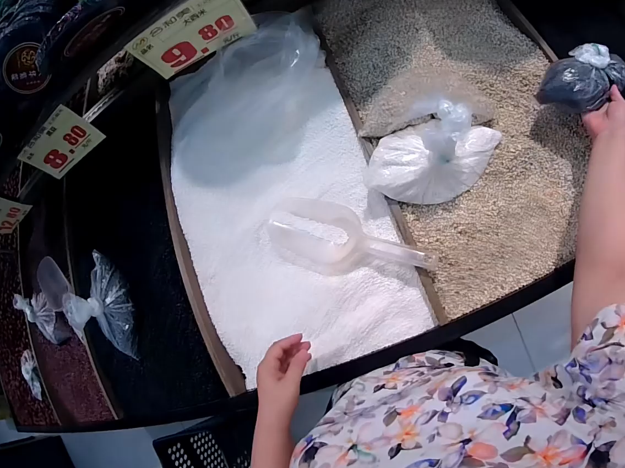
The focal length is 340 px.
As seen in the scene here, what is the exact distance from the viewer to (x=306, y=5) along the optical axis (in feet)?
2.129

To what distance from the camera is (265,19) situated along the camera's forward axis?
20.52 inches

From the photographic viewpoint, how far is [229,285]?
23.99 inches

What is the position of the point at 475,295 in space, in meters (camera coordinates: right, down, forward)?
(0.263, 0.103, 0.502)

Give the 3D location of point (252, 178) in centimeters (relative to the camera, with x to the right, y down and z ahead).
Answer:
(-11.8, -10.5, 64.0)

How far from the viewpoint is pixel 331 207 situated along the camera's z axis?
1.939 ft

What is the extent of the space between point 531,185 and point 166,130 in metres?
0.767

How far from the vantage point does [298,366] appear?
0.423 m

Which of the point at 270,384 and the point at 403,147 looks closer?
the point at 270,384

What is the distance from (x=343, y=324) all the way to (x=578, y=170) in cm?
49.6

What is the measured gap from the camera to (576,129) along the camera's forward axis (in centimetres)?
46.2

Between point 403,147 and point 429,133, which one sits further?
point 403,147

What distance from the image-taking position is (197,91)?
71.5 centimetres

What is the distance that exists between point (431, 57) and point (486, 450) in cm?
60.4

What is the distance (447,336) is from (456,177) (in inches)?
10.28

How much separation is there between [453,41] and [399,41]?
4.54 inches

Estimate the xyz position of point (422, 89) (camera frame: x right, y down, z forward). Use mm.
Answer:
(158, -222, 461)

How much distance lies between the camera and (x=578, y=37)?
1.532 ft

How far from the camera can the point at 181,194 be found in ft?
2.187

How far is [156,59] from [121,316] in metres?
0.516
